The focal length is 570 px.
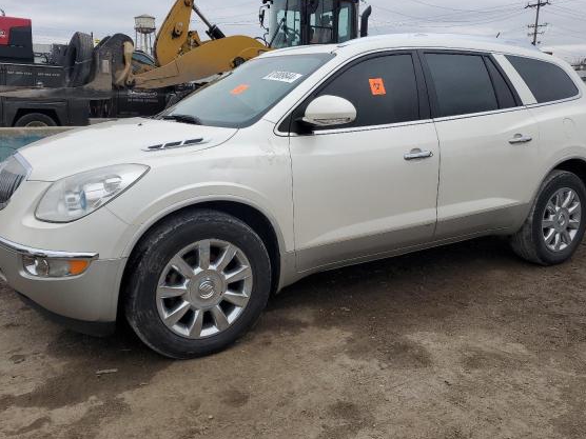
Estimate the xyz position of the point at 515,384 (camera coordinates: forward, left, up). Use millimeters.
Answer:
(2926, -1127, -837)

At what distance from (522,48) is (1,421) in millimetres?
4394

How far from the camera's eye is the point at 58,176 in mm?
2854

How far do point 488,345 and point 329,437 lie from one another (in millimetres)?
1324

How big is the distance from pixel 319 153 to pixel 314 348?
113 cm

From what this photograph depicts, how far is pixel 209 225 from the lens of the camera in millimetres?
2991

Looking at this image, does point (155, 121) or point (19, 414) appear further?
point (155, 121)

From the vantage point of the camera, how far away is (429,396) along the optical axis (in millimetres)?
2808

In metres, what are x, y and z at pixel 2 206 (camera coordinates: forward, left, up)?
(3.06, 1.57, 0.07)

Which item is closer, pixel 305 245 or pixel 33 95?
pixel 305 245

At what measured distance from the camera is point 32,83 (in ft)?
40.4

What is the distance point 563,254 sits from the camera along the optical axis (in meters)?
4.74

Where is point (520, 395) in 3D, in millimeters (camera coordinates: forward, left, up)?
(2827, -1109, -859)

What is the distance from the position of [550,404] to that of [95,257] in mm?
2283

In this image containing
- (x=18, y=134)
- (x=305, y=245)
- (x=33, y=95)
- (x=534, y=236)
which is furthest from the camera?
(x=33, y=95)

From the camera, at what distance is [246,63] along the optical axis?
445 centimetres

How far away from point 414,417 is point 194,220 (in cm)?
143

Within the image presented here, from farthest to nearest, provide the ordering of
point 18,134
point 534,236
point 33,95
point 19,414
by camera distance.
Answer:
point 33,95 > point 18,134 > point 534,236 > point 19,414

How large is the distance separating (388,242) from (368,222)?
0.26 meters

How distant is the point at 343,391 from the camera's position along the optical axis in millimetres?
2831

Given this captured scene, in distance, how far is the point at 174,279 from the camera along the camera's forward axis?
3000mm

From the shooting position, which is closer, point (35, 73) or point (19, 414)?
point (19, 414)

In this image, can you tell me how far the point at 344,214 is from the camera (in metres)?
3.49
